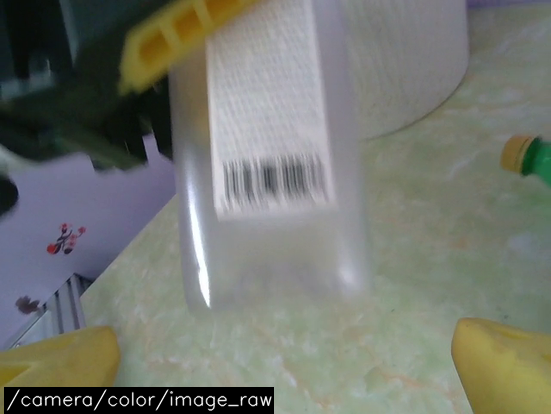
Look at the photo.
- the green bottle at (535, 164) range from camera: 9.8 inches
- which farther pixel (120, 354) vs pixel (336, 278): pixel (120, 354)
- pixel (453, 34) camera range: 13.5 inches
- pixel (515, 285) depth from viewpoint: 9.7 inches
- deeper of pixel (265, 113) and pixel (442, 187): pixel (442, 187)
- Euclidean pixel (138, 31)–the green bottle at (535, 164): 11.1 inches
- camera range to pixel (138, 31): 3.3 inches
